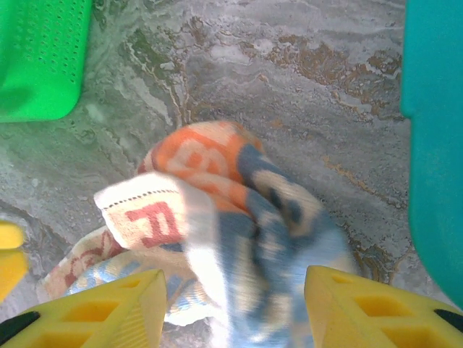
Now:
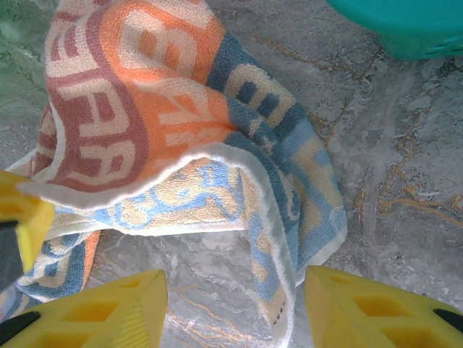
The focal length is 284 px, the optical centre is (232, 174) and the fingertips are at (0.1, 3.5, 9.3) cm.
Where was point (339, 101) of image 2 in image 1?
[405, 240]
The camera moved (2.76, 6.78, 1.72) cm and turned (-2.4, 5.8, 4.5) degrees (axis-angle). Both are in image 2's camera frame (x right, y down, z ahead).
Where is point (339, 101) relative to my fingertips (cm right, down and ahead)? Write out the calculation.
Same point in image 1: (405, 240)
Lens distortion: small
Without the rotation = (405, 240) rotated by (2.4, -5.8, -4.5) degrees = (370, 213)
Shift in y = 213 - 101 = 112 px
Pixels from centre = 213 - 174 = 39 px
Depth = (focal length * move down - pixels from centre * move ahead) / shift = (284 * 6.78 - 39 * 1.72) / 112 = (1925.52 - 67.08) / 112 = 1858.44 / 112 = 16.6 cm
Right of the camera = (x - centre x) * depth / focal length = (339 - 232) * 16.6 / 284 = 6.3 cm
Down from the camera = (y - centre y) * depth / focal length = (101 - 174) * 16.6 / 284 = -4.3 cm
Offset = (right, down, depth) - fingertips = (6.3, -4.3, 16.6) - (0.1, 3.5, 9.3) = (6.2, -7.8, 7.3) cm
Would the fingertips close on that exact spot? no
